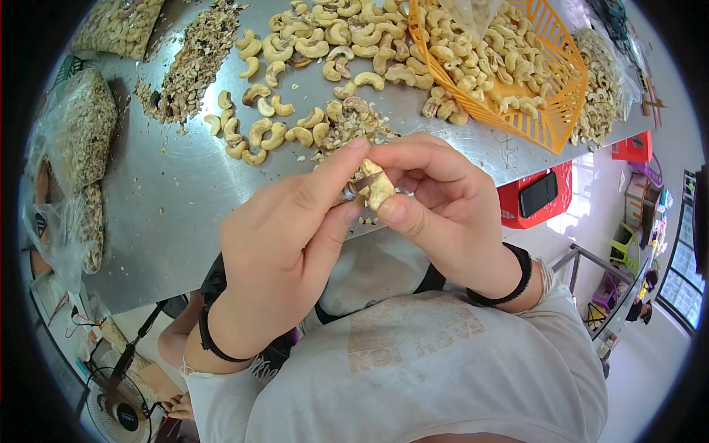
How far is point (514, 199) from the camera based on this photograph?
494 mm

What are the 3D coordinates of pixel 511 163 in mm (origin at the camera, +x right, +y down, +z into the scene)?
(174, -70, 223)

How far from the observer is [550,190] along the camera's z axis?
477 millimetres

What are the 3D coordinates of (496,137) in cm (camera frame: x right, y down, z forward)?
(14.8, -9.6, 21.2)

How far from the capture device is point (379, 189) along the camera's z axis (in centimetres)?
11.5

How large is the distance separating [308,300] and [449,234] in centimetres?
8.6

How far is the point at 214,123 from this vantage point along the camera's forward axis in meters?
0.172

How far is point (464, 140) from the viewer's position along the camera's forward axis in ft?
0.691

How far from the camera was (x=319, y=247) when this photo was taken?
120 mm

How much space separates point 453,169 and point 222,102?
0.211 metres

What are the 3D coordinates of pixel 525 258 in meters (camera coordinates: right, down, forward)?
(0.152, 0.034, 0.175)

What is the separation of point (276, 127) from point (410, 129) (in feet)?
0.406

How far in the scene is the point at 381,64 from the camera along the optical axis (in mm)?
171

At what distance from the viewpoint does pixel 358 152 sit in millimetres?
102

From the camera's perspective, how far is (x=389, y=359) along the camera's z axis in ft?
0.492
